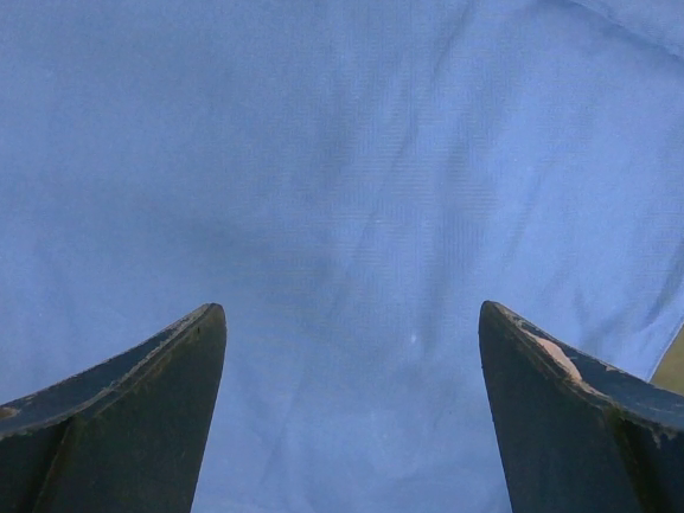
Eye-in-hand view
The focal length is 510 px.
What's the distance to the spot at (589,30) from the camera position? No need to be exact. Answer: 23 centimeters
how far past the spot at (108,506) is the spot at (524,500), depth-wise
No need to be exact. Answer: 3 centimeters
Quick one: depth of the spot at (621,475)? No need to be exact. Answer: 7 centimeters
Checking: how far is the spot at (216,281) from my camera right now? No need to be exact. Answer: 25 centimeters
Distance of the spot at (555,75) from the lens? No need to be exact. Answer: 23 centimeters
